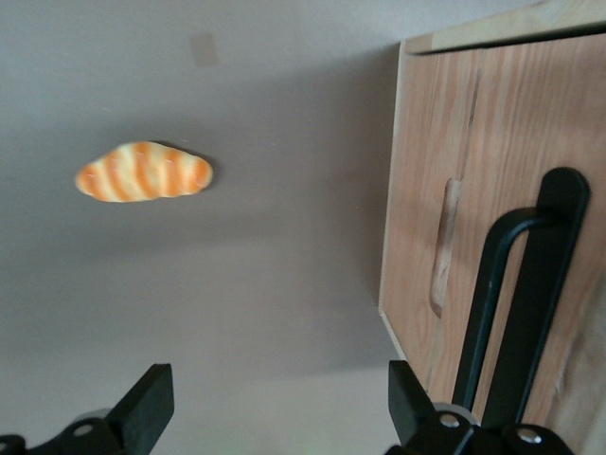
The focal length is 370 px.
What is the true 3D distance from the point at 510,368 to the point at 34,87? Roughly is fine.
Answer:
About 0.48 m
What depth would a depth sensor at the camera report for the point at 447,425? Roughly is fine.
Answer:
About 0.10 m
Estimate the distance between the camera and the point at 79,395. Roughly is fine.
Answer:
About 0.53 m
